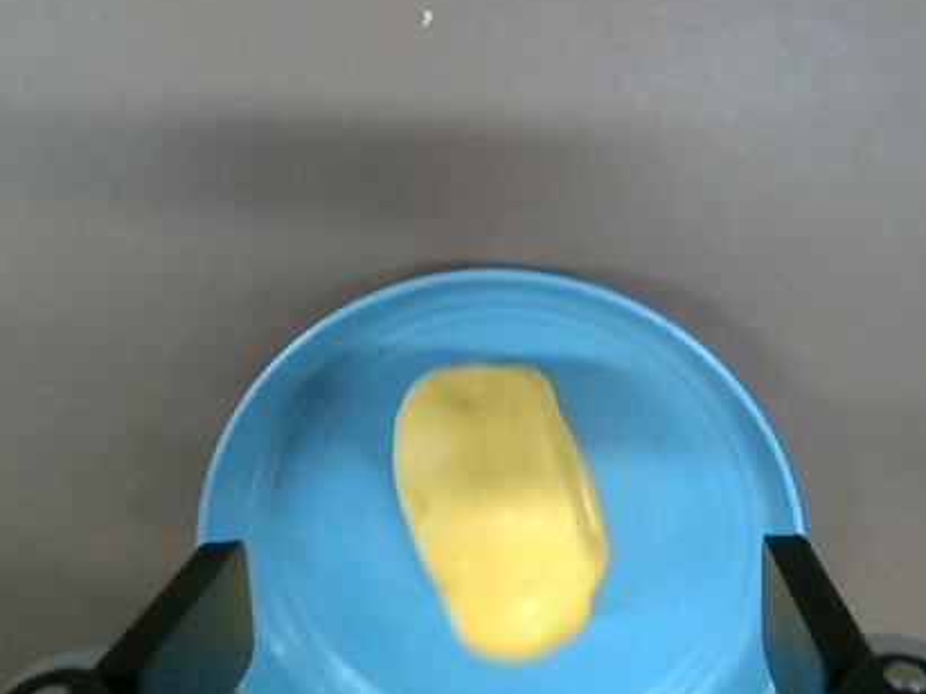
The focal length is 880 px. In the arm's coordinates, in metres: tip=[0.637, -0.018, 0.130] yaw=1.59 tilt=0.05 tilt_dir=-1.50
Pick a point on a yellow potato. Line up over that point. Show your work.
Yellow potato: at (492, 474)
Where the gripper would land: (541, 401)
Offset right in the image ≈ -0.012 m
Offset up in the image ≈ -0.018 m
Image right, in the arm's axes = (cos(yaw), sin(yaw)) = (cos(1.59), sin(1.59)) = (-0.019, 1.000)
Image up, in the arm's axes = (-sin(yaw), cos(yaw)) = (-1.000, -0.019)
Move = offset right × image right + offset up × image up = -0.012 × (-0.019, 1.000) + (-0.018) × (-1.000, -0.019) = (0.018, -0.012) m
New position = tip + move = (0.637, -0.018) + (0.018, -0.012) = (0.655, -0.030) m
Length of the move = √(0.018² + (-0.012)²) = 0.022 m
Lined up to begin with (within 0.02 m)? 0.022 ≥ 0.02, so no
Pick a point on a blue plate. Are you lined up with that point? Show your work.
Blue plate: at (361, 686)
Where the gripper would land: (541, 401)
Offset right in the image ≈ -0.065 m
Offset up in the image ≈ -0.112 m
Image right, in the arm's axes = (cos(yaw), sin(yaw)) = (cos(1.59), sin(1.59)) = (-0.019, 1.000)
Image up, in the arm's axes = (-sin(yaw), cos(yaw)) = (-1.000, -0.019)
Move = offset right × image right + offset up × image up = -0.065 × (-0.019, 1.000) + (-0.112) × (-1.000, -0.019) = (0.113, -0.063) m
New position = tip + move = (0.637, -0.018) + (0.113, -0.063) = (0.750, -0.081) m
Length of the move = √(0.113² + (-0.063)²) = 0.129 m
Lined up (within 0.02 m)? 0.129 ≥ 0.02, so no
